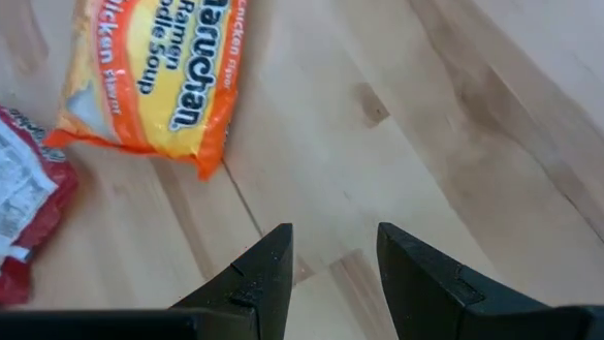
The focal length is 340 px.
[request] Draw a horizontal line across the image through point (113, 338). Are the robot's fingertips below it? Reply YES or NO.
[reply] NO
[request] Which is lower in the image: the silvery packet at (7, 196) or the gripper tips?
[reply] the gripper tips
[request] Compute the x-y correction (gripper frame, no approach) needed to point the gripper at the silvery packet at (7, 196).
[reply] left 20.4 centimeters, down 2.5 centimeters
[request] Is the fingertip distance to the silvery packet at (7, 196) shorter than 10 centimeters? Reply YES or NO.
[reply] NO
